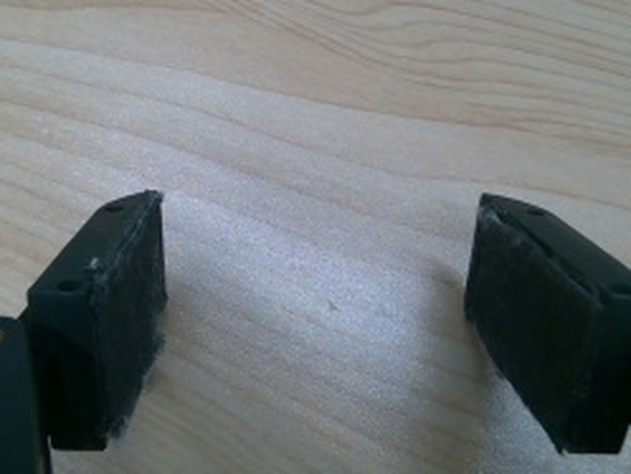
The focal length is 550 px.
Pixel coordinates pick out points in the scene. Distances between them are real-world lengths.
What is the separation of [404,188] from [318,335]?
0.124 ft

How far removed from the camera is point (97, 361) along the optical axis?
66mm

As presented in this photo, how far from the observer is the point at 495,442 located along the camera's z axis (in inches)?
3.86

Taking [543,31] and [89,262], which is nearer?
[89,262]

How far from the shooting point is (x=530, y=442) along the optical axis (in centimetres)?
9.9

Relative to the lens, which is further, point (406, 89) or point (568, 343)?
point (406, 89)

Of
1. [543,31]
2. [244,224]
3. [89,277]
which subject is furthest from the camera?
[543,31]

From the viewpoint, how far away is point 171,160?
0.390ft

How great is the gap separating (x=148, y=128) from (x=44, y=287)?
6.7 centimetres

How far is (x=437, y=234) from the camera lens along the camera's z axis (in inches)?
4.55

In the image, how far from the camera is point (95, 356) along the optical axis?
0.065 m

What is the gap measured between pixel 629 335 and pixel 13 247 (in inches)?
4.15

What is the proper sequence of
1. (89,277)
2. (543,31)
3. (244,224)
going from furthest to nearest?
1. (543,31)
2. (244,224)
3. (89,277)

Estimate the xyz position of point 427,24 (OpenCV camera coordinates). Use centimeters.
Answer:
(2.9, -5.5, 14.3)

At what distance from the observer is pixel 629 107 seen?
0.441ft

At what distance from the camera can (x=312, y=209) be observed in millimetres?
116

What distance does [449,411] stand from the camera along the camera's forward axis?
100 millimetres

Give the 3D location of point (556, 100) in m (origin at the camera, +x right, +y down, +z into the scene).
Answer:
(0.057, -0.033, 0.134)

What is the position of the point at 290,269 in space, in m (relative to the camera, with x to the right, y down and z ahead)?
(-0.005, 0.006, 0.110)

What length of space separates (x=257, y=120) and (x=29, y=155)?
52 millimetres

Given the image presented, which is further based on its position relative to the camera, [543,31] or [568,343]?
[543,31]

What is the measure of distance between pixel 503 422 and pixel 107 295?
71 mm

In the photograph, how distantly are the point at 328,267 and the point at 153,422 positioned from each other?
0.043 meters
